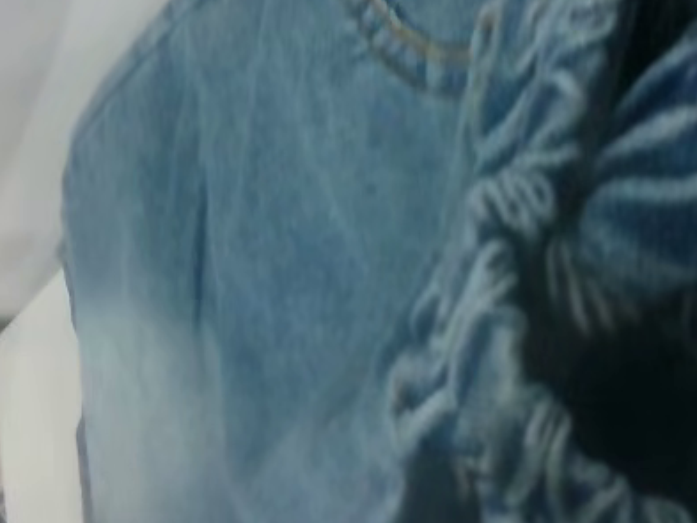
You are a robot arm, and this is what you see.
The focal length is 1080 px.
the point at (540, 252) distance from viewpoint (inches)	5
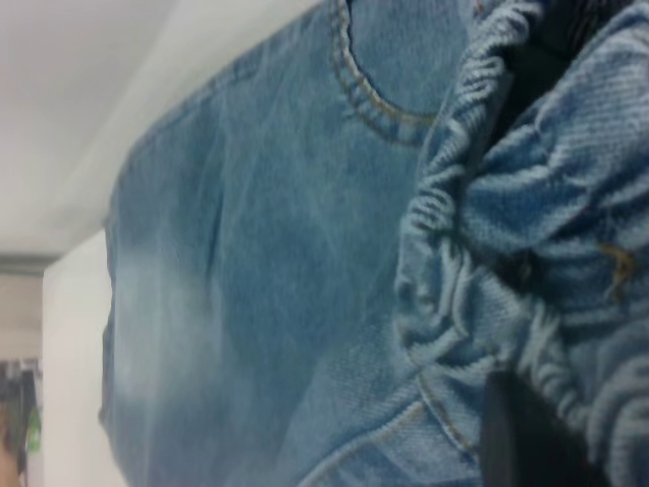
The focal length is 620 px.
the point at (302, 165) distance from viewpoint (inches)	11
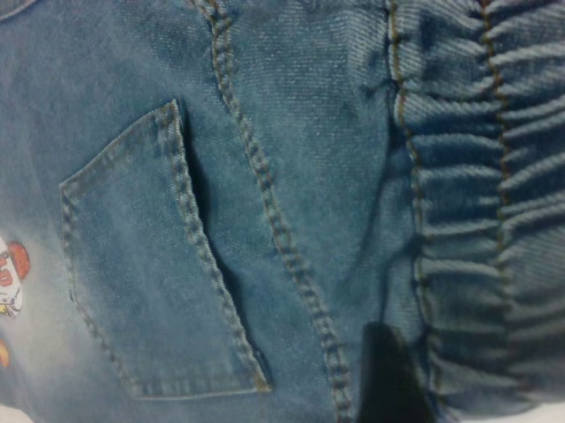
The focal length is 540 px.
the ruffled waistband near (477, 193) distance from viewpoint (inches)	5
